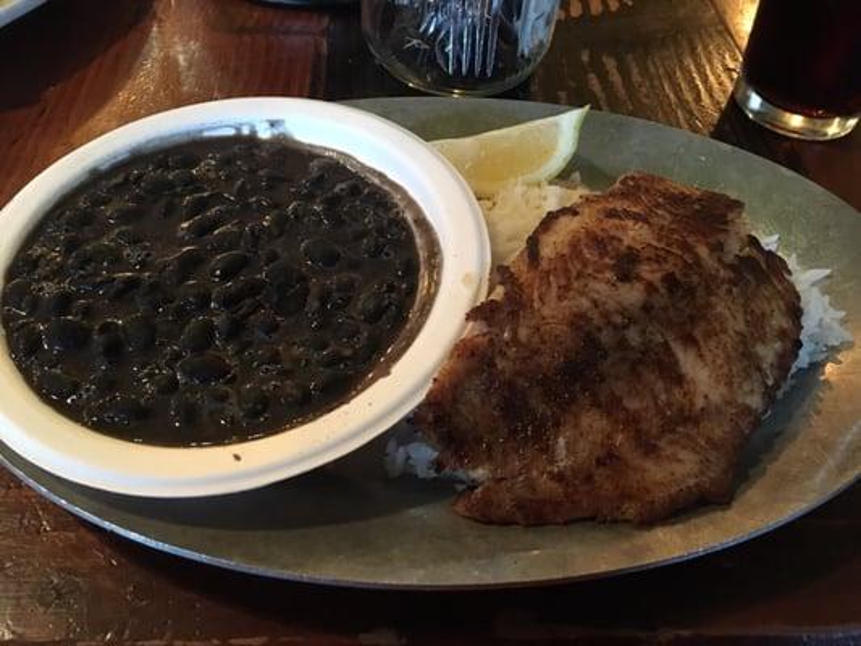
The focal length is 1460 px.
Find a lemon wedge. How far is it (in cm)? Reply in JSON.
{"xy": [516, 152], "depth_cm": 58.8}
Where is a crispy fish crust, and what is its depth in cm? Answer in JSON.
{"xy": [616, 360], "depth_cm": 46.2}
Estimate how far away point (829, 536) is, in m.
0.473
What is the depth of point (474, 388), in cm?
45.6
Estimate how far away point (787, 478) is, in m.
0.466
